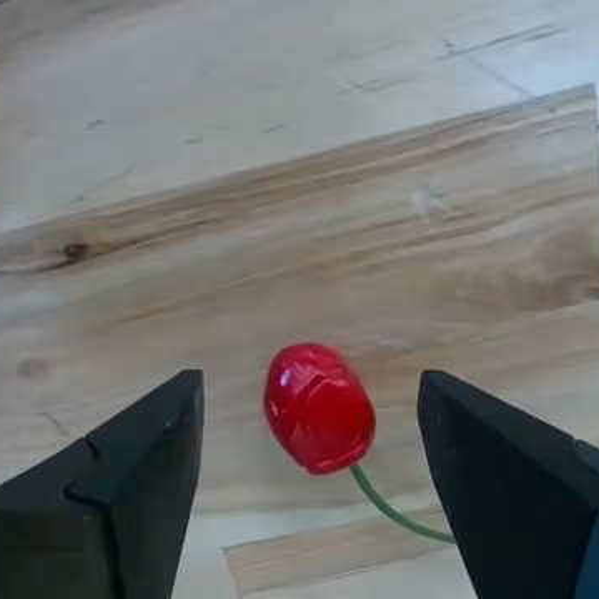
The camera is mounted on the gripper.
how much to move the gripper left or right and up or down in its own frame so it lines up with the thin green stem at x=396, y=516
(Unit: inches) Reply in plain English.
In the gripper's own frame, pointing the fingers straight at the thin green stem at x=396, y=516 calls for a shift of 0.8 in to the right and 1.5 in down.
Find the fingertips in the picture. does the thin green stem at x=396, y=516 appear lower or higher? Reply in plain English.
In the picture, the thin green stem at x=396, y=516 appears lower than the fingertips.
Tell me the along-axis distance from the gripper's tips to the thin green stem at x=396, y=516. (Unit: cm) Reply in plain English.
Only counting the approach direction, the thin green stem at x=396, y=516 is forward of the fingertip plane by 1.0 cm.
